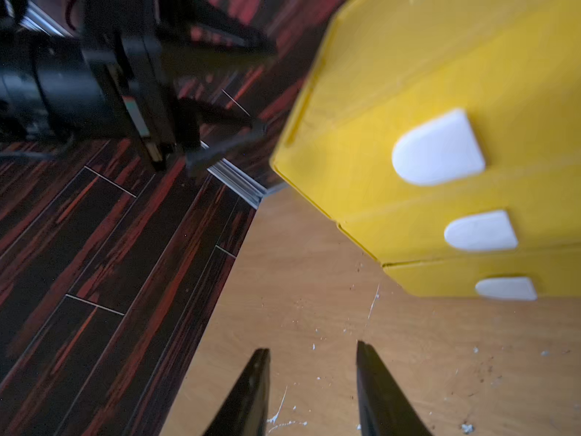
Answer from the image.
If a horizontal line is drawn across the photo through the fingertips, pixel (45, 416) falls below it.
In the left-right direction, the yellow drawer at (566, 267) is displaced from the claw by 17.0 centimetres right.
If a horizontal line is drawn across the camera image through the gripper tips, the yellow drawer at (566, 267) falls above it.
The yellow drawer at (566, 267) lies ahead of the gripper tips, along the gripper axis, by 7.1 centimetres.
